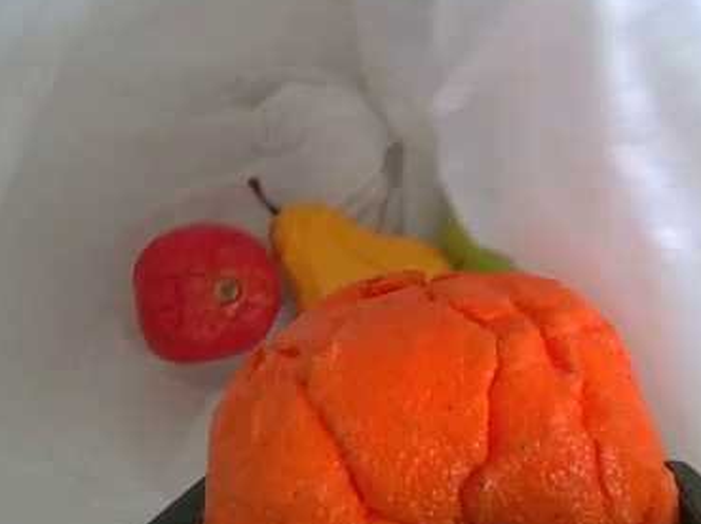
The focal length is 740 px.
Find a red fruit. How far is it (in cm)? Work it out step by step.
Pixel: (208, 289)
Opposite edges: (136, 304), (281, 280)
Apparent size = sqrt((281 - 136)^2 + (304 - 280)^2) = 147 px
Real size ≈ 5.5 cm
Depth = focal length * real size / apparent size = 740 * 5.5 / 147 = 27.7 cm
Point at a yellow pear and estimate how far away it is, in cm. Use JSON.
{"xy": [344, 249], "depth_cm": 30.8}
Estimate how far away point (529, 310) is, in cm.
8.9
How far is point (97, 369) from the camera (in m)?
0.314
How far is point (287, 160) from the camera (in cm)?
38.0
